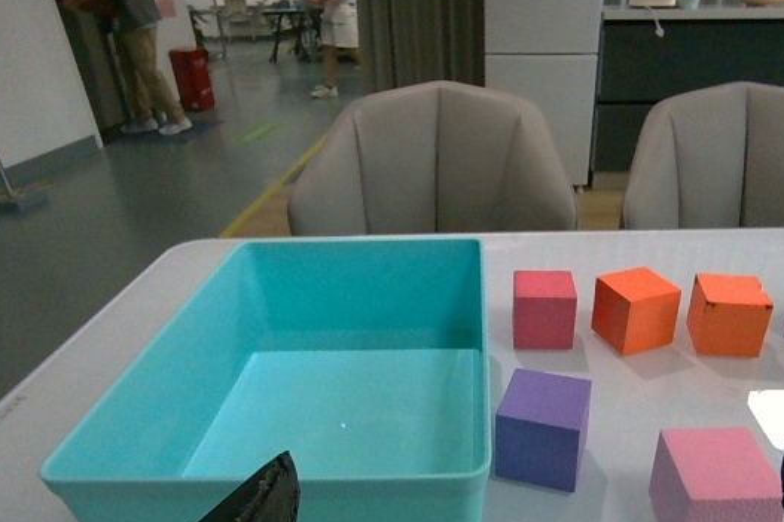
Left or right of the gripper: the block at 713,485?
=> Right
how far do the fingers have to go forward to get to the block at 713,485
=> Approx. 17.4 cm
